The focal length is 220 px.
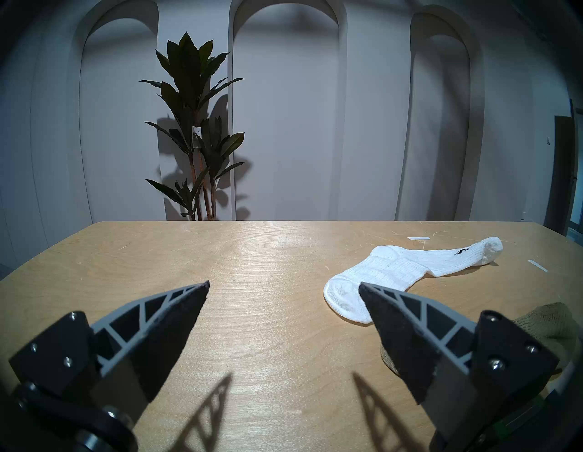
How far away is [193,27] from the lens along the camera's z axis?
121.8 centimetres

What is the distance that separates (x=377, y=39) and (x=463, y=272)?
1.796 m

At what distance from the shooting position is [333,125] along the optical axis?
169.7 cm

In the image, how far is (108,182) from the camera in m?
1.644

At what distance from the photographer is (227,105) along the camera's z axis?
4.625 feet

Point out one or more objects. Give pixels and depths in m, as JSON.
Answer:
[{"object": "white ribbed crew sock", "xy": [406, 271], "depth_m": 0.269}]

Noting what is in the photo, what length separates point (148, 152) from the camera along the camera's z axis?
1609 millimetres

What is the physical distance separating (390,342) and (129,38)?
2.288 m

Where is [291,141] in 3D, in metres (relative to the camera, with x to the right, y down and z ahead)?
(0.037, -0.652, 1.715)

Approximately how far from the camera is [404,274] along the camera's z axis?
0.872ft

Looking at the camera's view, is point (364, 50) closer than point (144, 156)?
Yes

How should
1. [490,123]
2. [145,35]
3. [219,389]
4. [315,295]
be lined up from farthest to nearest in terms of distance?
[490,123] > [145,35] > [315,295] > [219,389]

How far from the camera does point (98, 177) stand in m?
1.621

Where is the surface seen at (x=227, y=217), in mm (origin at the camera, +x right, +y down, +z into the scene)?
(-450, -54, 1662)

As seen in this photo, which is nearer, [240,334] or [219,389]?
[219,389]

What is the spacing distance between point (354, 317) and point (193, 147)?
1.404 meters

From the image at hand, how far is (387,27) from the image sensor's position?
4.342 feet

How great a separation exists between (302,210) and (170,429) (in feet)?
5.980
